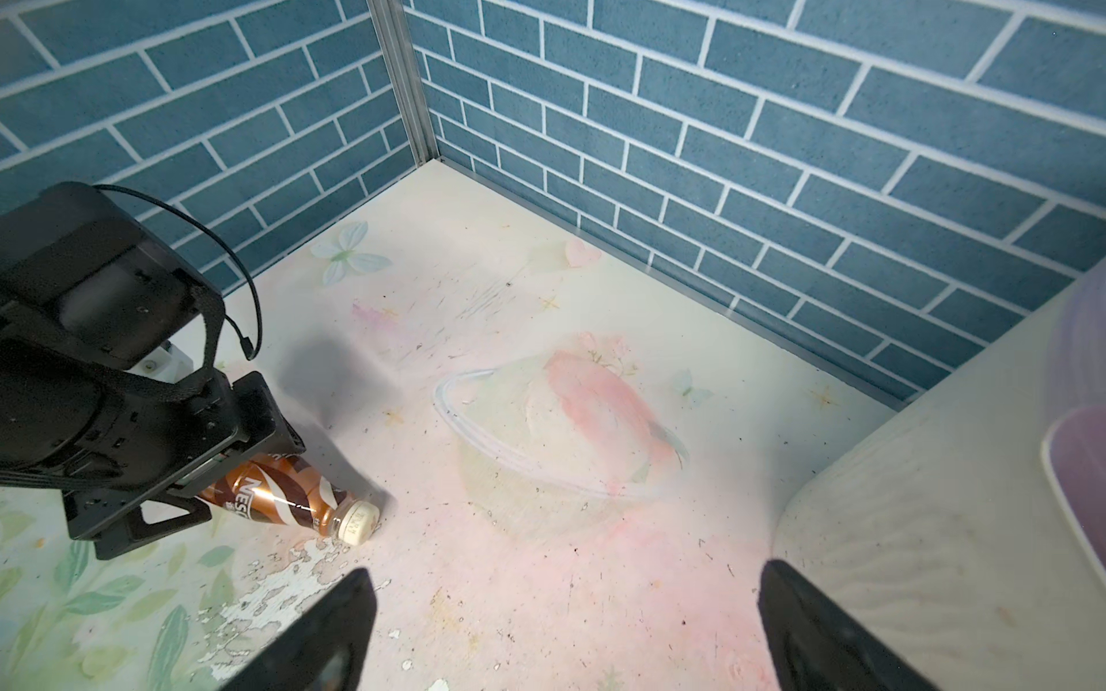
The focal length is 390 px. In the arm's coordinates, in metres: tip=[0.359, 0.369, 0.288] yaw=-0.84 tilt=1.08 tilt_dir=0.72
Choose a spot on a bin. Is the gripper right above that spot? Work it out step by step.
Bin: pixel (957, 567)
Where the gripper would land: (552, 630)
Offset right in the image ≈ 0.187 m
Offset up in the image ≈ 0.018 m
Image right, in the arm's axes = (cos(yaw), sin(yaw)) = (cos(-0.84), sin(-0.84)) = (0.667, -0.745)
Image up, in the arm's axes = (-sin(yaw), cos(yaw)) = (0.745, 0.667)
Move = offset right · image right + offset up · image up = 0.187 · (0.667, -0.745) + 0.018 · (0.745, 0.667) = (0.138, -0.127) m
New position = tip + move = (0.359, 0.369) + (0.138, -0.127) = (0.497, 0.242) m
Distance to move = √(0.138² + (-0.127)²) = 0.188 m
Lined up (within 0.02 m)? 0.188 ≥ 0.02, so no
